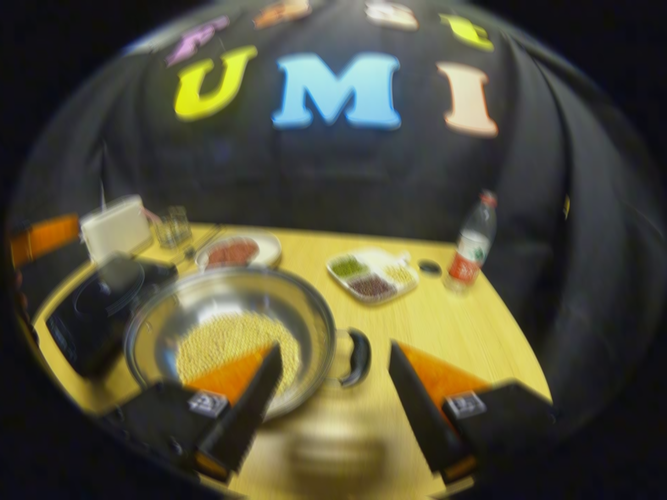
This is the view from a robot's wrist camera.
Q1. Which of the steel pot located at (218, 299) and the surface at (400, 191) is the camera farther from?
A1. The surface at (400, 191).

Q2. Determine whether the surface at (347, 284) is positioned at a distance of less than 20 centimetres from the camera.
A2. No.

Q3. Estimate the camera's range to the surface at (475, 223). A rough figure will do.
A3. 35 centimetres.

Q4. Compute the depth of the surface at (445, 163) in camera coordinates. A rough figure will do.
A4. 54 centimetres.

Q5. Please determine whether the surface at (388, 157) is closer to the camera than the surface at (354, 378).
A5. No.

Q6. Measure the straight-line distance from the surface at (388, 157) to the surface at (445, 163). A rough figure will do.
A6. 17 centimetres.

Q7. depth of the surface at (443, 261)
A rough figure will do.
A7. 53 centimetres.

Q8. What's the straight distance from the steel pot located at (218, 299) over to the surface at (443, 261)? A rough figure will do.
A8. 52 centimetres.

